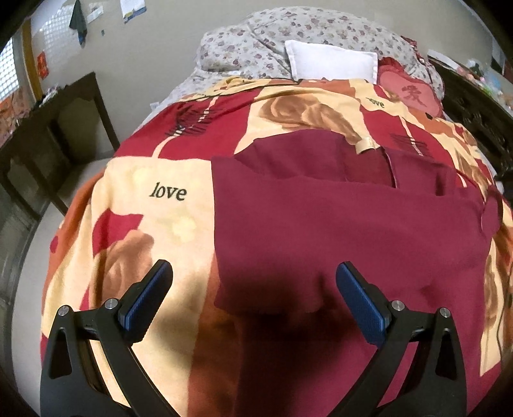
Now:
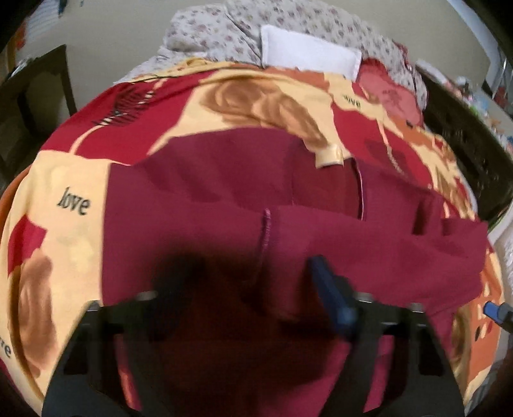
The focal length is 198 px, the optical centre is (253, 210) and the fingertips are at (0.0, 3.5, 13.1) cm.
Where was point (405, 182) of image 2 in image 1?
[424, 160]
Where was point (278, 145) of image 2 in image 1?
[329, 140]
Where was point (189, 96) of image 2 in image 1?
[249, 110]
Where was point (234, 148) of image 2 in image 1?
[301, 143]
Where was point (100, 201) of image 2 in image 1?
[198, 188]
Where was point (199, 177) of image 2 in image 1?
[282, 164]
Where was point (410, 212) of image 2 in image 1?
[431, 182]
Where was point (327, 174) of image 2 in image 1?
[365, 158]
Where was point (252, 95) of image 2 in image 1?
[299, 107]
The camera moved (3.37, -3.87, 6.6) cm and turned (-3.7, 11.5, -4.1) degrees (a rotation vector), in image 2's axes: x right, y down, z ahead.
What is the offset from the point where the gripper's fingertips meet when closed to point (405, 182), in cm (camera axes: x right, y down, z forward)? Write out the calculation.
In image 1: (424, 160)
Lens distortion: too large to triangulate
Depth by eye ~ 17.6 cm
Right of the camera ~ 17.2 cm
Down from the camera ~ -3.1 cm
Offset = (right, down, depth) - fingertips = (17.2, -3.1, 17.6) - (0.0, 3.5, 13.1) = (17.2, -6.6, 4.5) cm
If I closed now, would that point be between the fingertips? no
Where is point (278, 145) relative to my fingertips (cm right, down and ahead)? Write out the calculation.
In image 1: (329, 140)
Lens distortion: too large to triangulate
Depth by eye ~ 16.6 cm
Right of the camera ~ 2.1 cm
Down from the camera ~ -5.6 cm
Offset = (right, down, depth) - fingertips = (2.1, -5.6, 16.6) - (0.0, 3.5, 13.1) = (2.1, -9.1, 3.5) cm
If I closed now, would that point be between the fingertips? no
